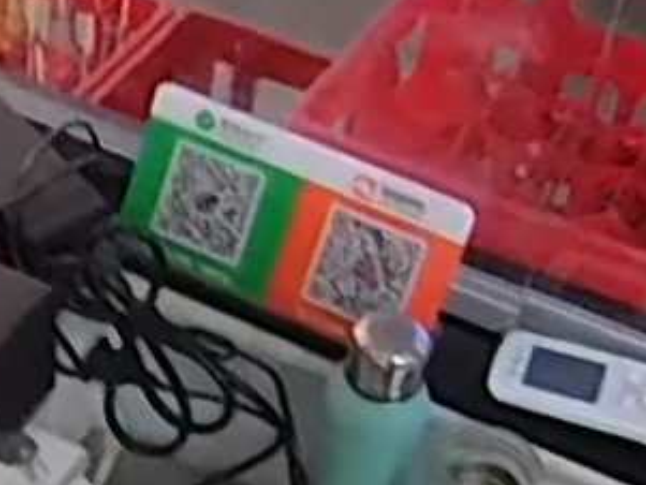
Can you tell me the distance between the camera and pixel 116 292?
2.531 ft

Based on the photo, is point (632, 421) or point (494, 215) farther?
point (494, 215)

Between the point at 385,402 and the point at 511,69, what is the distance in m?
0.578

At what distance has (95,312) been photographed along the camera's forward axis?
0.778 meters

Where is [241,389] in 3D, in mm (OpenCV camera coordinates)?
(-47, 85, 796)

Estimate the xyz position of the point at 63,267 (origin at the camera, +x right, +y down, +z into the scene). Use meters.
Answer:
(-0.147, 0.014, 0.770)

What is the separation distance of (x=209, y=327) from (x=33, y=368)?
5.02 inches

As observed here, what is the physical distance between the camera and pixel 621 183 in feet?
3.582

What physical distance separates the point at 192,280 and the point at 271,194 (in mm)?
67

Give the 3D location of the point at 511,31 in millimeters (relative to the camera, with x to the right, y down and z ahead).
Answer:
(164, -185, 1236)

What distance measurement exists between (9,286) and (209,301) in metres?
0.155

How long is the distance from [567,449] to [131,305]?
0.256 m

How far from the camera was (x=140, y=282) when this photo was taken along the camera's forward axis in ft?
2.619

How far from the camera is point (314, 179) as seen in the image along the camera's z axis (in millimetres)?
783

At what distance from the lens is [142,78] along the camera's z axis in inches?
53.68

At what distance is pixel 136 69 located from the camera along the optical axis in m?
1.356

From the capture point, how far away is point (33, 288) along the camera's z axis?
0.667m

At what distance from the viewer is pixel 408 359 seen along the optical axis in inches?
28.71

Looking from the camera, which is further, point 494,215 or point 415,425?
point 494,215

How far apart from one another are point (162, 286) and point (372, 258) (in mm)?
123

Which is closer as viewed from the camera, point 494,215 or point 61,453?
point 61,453
